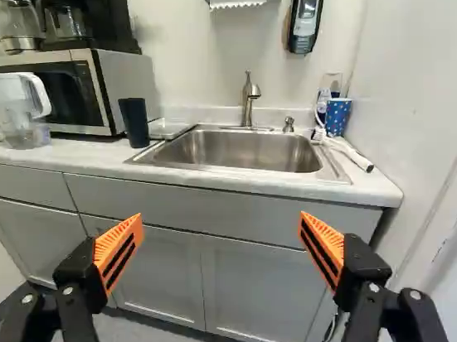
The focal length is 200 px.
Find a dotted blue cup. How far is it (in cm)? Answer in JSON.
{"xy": [338, 118], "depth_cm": 77.9}
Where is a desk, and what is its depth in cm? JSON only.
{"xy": [196, 177], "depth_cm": 52.9}
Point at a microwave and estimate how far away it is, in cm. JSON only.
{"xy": [125, 83], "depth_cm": 80.2}
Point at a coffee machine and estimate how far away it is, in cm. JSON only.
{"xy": [82, 9], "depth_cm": 73.6}
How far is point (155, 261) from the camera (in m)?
0.727
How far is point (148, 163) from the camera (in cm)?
59.2
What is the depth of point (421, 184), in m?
0.377
